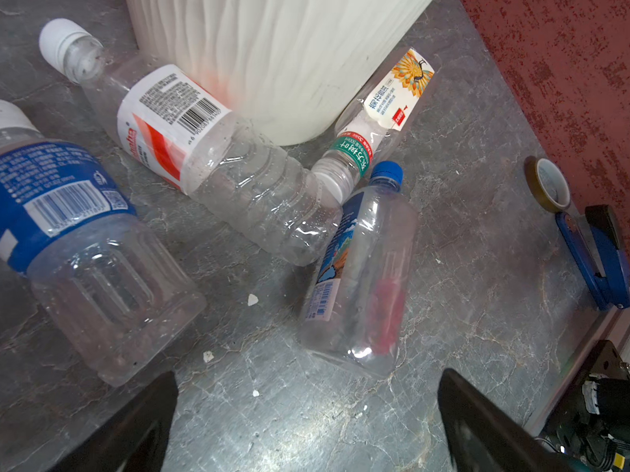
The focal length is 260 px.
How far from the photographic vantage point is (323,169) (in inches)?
8.87

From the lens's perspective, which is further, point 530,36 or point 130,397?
point 530,36

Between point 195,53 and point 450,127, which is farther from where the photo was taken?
point 450,127

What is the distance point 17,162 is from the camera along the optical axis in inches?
4.87

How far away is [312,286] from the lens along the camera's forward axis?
0.774ft

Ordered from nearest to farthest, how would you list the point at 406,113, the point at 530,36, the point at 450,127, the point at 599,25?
the point at 406,113 < the point at 450,127 < the point at 599,25 < the point at 530,36

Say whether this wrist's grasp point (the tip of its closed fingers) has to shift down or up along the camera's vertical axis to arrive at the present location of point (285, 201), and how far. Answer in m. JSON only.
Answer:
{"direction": "up", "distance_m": 0.073}

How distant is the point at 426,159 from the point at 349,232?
21.3 cm

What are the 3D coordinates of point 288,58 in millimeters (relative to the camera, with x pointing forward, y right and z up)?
(167, -17, 105)

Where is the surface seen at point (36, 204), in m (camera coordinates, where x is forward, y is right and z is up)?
(0.123, -0.133, 0.014)

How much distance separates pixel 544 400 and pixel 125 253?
0.446m

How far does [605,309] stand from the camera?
16.83 inches

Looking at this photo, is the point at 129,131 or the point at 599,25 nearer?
the point at 129,131

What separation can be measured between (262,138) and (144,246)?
0.331ft

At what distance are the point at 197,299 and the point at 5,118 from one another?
5.53 inches

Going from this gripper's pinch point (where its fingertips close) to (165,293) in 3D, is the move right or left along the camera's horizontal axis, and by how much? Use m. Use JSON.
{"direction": "left", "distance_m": 0.078}

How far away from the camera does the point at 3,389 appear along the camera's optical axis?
0.144 meters

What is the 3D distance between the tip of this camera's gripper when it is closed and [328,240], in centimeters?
11.1

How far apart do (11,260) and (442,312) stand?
339 millimetres

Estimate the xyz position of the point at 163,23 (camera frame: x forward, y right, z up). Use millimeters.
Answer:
(168, -98, 129)

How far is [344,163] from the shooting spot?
231mm

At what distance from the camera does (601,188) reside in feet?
1.677

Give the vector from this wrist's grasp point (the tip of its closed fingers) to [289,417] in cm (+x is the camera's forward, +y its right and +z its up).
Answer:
(10.6, -1.6, -7.8)

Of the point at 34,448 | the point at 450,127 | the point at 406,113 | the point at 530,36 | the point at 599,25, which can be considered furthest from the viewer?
the point at 530,36

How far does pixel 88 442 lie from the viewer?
63 mm

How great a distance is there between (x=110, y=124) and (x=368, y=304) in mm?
207

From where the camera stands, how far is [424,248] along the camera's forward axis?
0.309 m
